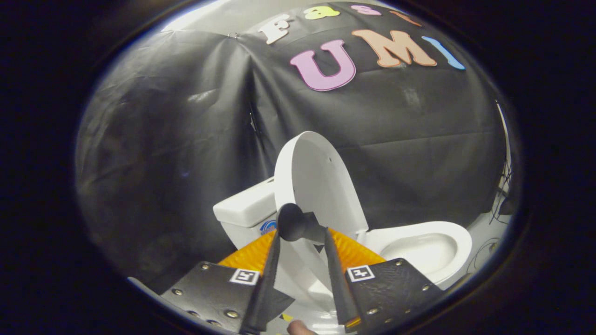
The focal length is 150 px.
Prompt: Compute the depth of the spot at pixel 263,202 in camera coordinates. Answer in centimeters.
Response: Approx. 22 cm.

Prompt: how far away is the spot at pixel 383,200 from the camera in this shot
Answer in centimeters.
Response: Approx. 63 cm.

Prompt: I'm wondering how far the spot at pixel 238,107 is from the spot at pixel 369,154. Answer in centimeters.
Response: Approx. 65 cm.

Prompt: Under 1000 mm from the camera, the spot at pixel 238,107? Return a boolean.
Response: True

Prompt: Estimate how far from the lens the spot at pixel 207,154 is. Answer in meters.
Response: Approx. 0.53 m.

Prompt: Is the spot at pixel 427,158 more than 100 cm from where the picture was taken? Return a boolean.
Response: False

